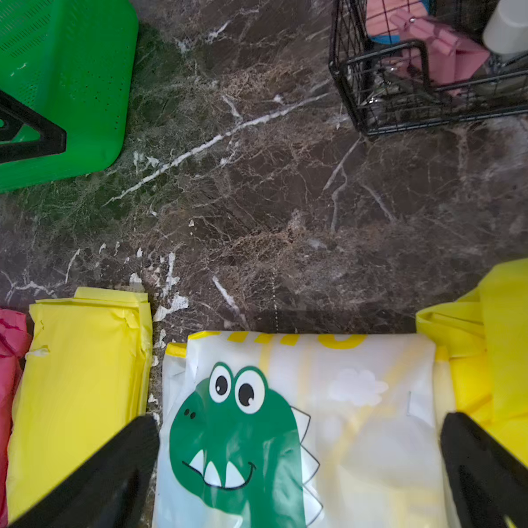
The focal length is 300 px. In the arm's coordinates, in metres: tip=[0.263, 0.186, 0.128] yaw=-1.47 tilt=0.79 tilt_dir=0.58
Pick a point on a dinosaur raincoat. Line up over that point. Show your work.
Dinosaur raincoat: pixel (355, 412)
Spot straight below the gripper: (355, 391)
Offset right in the picture ≈ -0.001 m
Offset up in the picture ≈ -0.009 m
Picture right, in the arm's axes = (cos(yaw), sin(yaw)) = (cos(-1.47), sin(-1.47)) = (0.101, -0.995)
Picture up, in the arm's axes = (-sin(yaw), cos(yaw)) = (0.995, 0.101)
Move = offset right * picture right + offset up * picture up = -0.001 * (0.101, -0.995) + (-0.009) * (0.995, 0.101) = (-0.009, 0.000) m
Target = tip + move = (0.263, 0.186) + (-0.009, 0.000) = (0.254, 0.186) m
Distance to move = sqrt((-0.009)^2 + 0.000^2) = 0.009 m
Lined up before the move (within 0.02 m)? 0.009 < 0.02, so yes
